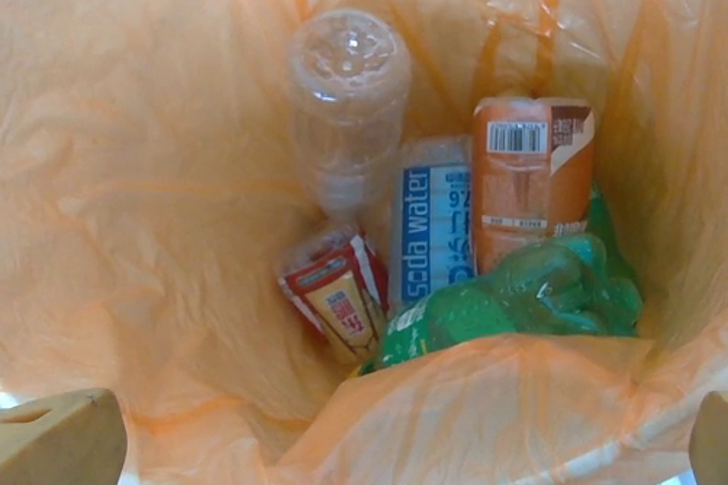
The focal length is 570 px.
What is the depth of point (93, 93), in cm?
22.7
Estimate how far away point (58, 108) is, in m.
0.210
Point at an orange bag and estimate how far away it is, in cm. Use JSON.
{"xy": [123, 201], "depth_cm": 23.7}
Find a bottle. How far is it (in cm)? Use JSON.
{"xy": [350, 61], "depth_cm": 27.1}
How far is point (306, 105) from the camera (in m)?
0.272
